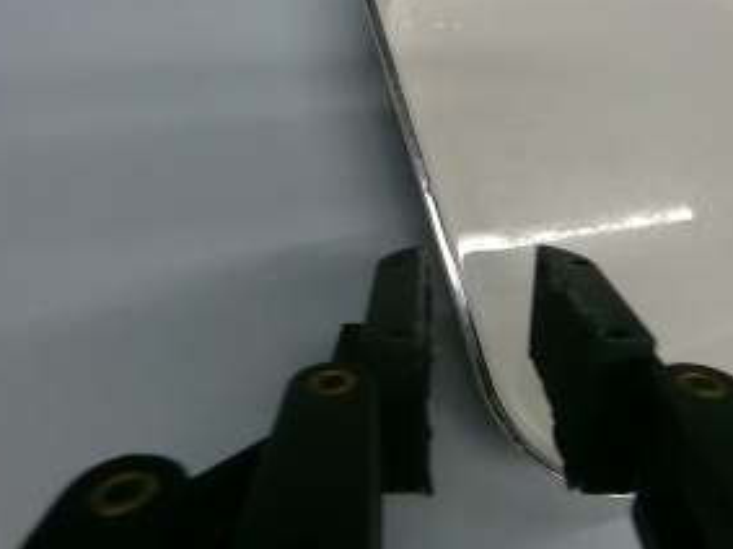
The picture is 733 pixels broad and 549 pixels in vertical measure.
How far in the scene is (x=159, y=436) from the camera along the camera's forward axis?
0.126m

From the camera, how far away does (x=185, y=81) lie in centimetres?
15.1

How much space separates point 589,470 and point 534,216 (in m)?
0.090

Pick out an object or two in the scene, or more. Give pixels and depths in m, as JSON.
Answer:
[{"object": "white dish", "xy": [661, 182], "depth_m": 0.158}]

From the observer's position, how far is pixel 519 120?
0.522 ft

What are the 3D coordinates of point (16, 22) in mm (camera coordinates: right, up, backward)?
(-88, 64, -152)

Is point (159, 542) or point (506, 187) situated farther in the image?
point (506, 187)

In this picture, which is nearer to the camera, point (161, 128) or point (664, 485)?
point (664, 485)

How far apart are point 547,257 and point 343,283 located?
0.059 m

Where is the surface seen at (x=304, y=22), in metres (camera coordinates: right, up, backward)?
(-0.017, 0.072, -0.160)

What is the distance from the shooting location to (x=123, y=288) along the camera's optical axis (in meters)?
0.134

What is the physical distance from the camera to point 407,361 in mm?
73

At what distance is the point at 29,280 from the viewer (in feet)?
0.436

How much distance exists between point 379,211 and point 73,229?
0.233 ft

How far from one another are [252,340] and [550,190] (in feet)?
0.293

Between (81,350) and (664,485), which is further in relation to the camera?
(81,350)

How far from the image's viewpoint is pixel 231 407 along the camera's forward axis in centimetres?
12.9

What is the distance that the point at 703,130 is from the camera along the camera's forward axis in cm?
16.5
